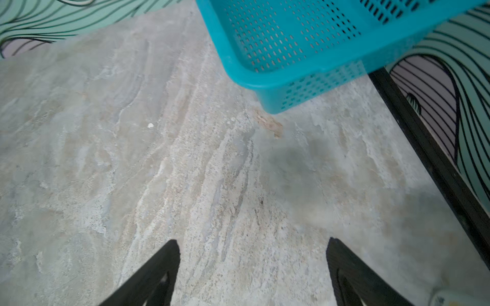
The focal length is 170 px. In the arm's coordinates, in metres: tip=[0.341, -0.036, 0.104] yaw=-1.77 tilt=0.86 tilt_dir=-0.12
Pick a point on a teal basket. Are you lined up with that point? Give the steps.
Teal basket: pixel (293, 48)
Where the gripper would land, going straight down: (258, 237)
Offset right in the image ≈ 0.060 m
Offset up in the image ≈ 0.243 m
Image right, in the arm's axes = (cos(yaw), sin(yaw)) = (cos(-1.77), sin(-1.77)) = (-0.198, -0.980)
Image up, in the arm's axes = (-sin(yaw), cos(yaw)) = (0.980, -0.198)
Move = offset right × image right + offset up × image up = 0.060 × (-0.198, -0.980) + 0.243 × (0.980, -0.198) = (0.226, -0.107) m
Target = tip + move = (0.341, -0.036) + (0.226, -0.107) = (0.567, -0.143) m
Distance to move = √(0.226² + (-0.107)²) = 0.250 m
Lined up (within 0.02 m)? 0.250 ≥ 0.02, so no
